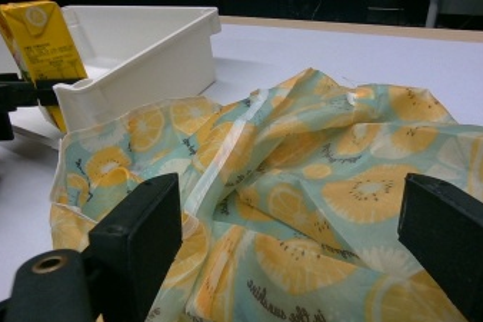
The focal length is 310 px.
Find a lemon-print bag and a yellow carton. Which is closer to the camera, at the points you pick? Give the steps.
Lemon-print bag: pixel (295, 271), depth ~ 11.6 cm
Yellow carton: pixel (30, 22), depth ~ 25.6 cm
Compare the depths: 11.6 < 25.6
Closer: lemon-print bag
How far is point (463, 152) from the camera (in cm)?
13.7
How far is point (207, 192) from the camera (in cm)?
18.3
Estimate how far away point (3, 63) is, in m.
0.414
